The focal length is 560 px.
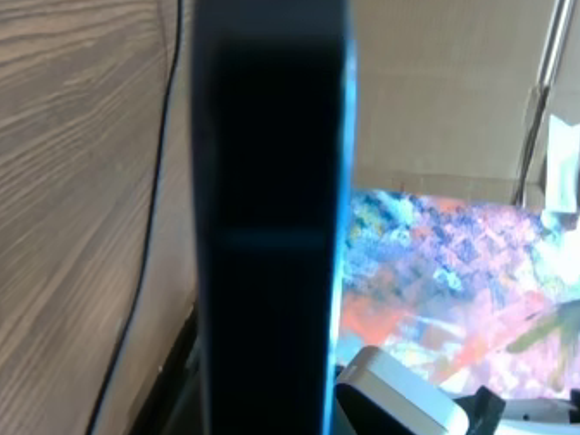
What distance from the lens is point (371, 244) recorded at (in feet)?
3.662

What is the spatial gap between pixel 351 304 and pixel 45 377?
3.049 ft

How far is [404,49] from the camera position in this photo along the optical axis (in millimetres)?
913

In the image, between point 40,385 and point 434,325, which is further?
point 434,325

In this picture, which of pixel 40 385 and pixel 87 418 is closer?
pixel 40 385

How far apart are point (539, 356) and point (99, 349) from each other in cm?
105.4

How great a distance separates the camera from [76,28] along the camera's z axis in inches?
11.74

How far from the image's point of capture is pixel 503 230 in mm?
1061

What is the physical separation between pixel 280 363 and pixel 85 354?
1.117 ft

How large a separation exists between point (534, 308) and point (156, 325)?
34.77 inches

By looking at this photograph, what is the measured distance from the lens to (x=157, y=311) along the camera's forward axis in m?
0.494

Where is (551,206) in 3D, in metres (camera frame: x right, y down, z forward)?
(0.464, -0.021, 1.013)

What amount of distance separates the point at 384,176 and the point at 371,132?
0.300 ft

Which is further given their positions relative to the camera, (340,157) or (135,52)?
(135,52)

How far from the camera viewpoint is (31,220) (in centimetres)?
28.2

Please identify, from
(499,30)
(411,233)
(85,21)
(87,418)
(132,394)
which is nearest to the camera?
(85,21)

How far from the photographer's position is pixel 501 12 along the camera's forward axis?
86.9 centimetres

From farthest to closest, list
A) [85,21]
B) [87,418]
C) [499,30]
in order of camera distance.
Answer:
1. [499,30]
2. [87,418]
3. [85,21]

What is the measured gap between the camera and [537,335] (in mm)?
1169

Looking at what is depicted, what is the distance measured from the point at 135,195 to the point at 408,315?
88.5 cm

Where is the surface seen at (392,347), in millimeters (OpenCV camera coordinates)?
(221, 280, 1240)

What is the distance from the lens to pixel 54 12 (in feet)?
0.905

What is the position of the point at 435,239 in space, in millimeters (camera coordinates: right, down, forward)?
(278, 40, 1090)
